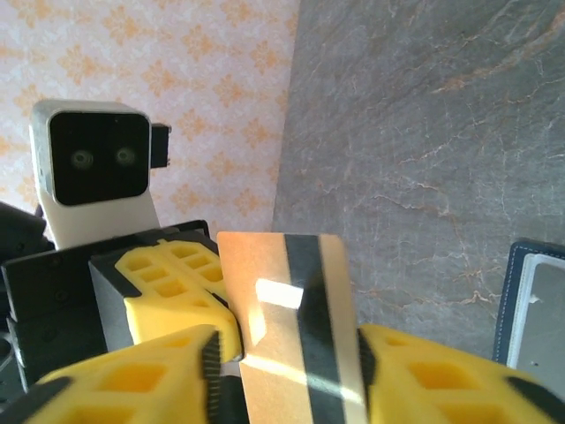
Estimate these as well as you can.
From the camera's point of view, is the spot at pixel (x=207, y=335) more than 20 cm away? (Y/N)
N
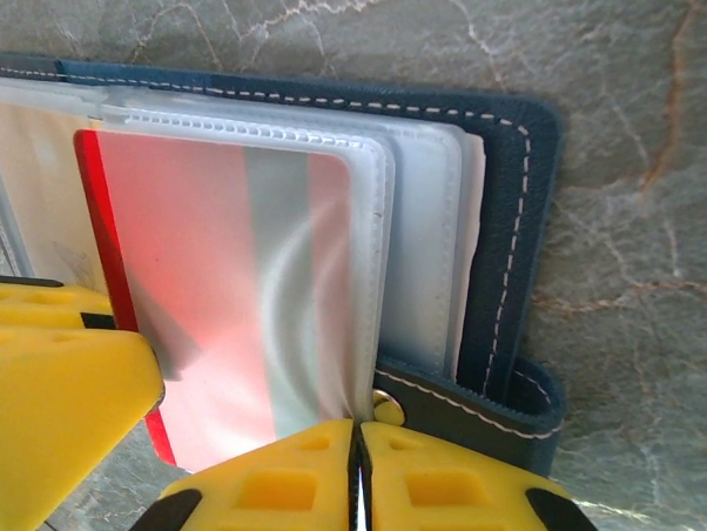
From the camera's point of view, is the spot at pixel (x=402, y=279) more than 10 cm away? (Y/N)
N
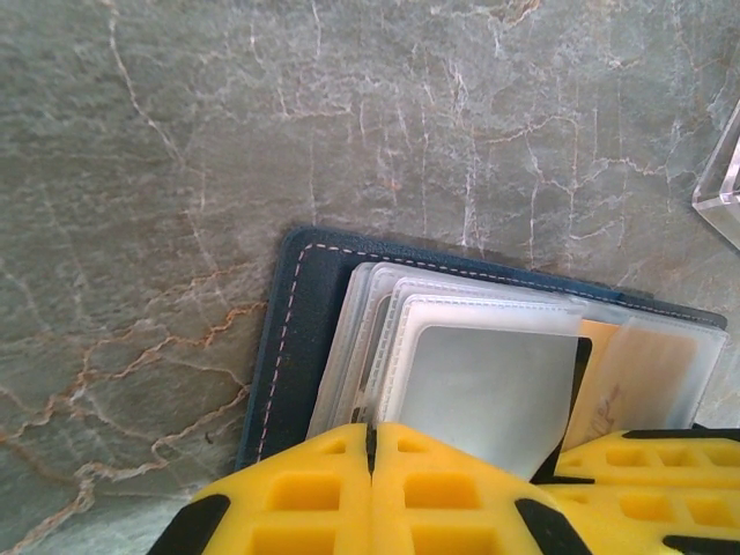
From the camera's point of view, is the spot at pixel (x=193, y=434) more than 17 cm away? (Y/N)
N
